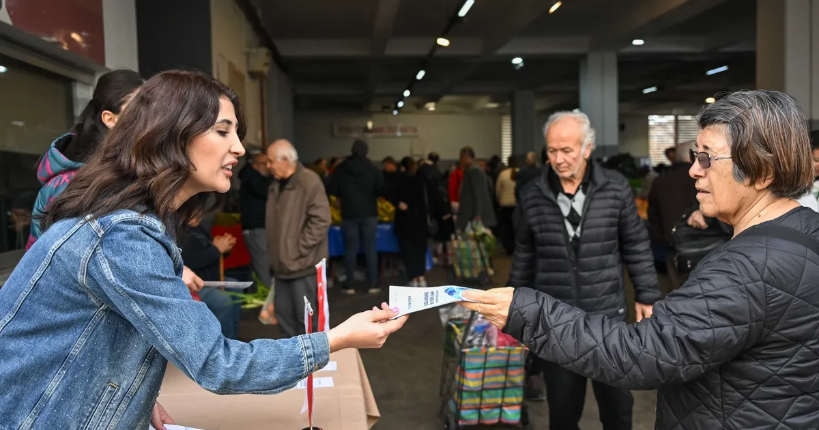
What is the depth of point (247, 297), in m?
5.350
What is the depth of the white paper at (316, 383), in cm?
196.7
